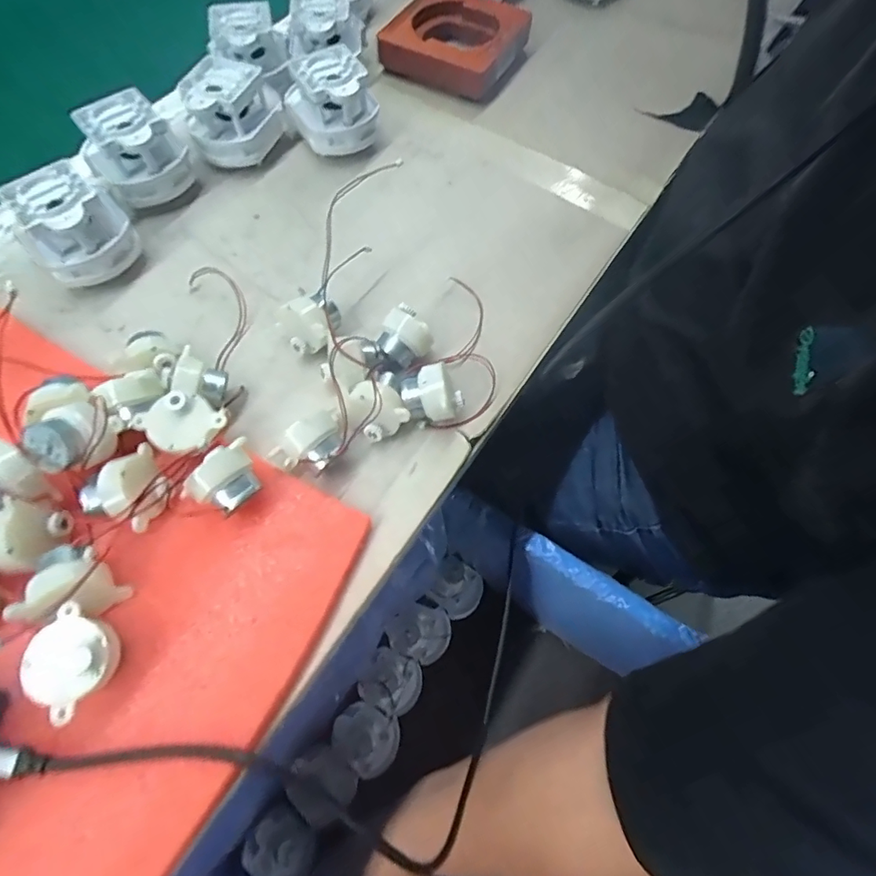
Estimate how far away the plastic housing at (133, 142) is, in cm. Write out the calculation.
Edges: (92, 103), (176, 200)
True size ≈ 8.6 cm
Size in pixels = √((176 - 92)² + (200 - 103)²) = 128 px
Focal length ≈ 490 px
Distance = focal length · true size / size in pixels = 490 · 8.6 / 128 = 32.9 cm
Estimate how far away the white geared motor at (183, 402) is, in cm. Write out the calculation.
Edges: (203, 363), (149, 442)
True size ≈ 4.9 cm
Size in pixels = √((203 - 149)² + (442 - 363)²) = 96 px
Distance = focal length · true size / size in pixels = 490 · 4.9 / 96 = 25.0 cm
